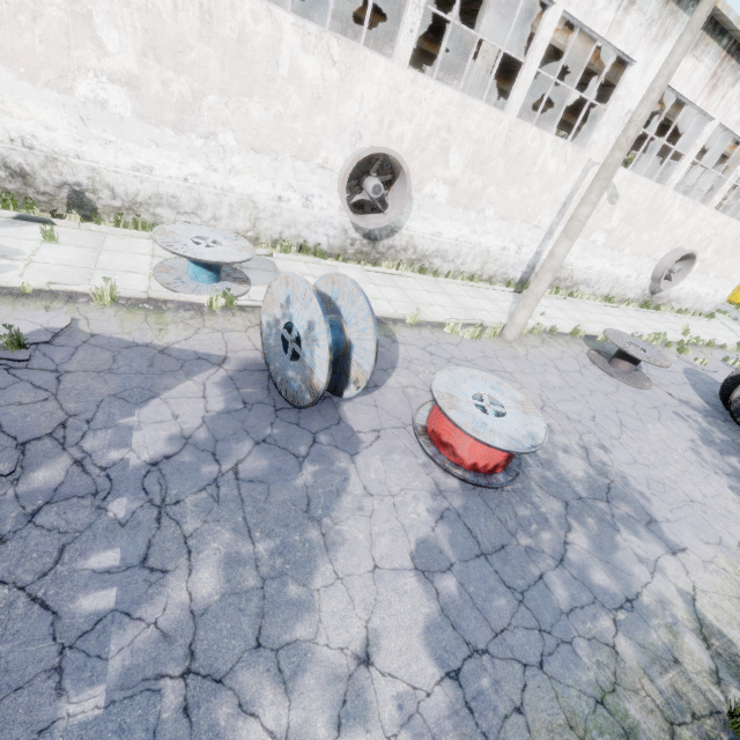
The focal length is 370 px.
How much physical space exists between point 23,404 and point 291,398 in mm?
3377

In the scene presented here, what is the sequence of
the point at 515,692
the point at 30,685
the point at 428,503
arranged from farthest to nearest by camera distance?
the point at 428,503, the point at 515,692, the point at 30,685

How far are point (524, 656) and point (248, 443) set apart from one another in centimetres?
418

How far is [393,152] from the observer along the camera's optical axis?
33.9 ft

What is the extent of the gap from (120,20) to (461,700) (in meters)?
12.4

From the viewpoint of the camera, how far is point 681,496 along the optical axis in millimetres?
7375

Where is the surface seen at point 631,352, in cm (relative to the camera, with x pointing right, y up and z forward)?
(777, 53, 1098)

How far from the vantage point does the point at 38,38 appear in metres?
7.21

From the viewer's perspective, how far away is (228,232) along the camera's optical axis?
895 centimetres

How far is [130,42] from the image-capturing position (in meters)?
7.68

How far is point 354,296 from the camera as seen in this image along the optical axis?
5.66 metres

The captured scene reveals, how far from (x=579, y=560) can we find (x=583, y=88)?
104 feet

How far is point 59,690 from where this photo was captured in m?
2.84

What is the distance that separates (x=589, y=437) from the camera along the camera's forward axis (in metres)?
8.11

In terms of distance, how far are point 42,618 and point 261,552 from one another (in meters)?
1.85

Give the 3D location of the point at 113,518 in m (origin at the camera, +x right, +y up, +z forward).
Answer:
(-2.72, -1.58, 3.93)

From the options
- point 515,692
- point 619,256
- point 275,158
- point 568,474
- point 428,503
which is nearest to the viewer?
point 515,692

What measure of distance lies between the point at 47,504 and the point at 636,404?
41.1 ft

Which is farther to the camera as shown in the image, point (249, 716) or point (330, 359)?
point (330, 359)

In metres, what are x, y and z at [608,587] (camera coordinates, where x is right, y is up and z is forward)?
(3.29, -3.01, 5.11)

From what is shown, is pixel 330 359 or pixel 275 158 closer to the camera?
pixel 330 359

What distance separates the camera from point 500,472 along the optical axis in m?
6.26

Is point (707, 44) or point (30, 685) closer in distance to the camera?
point (30, 685)
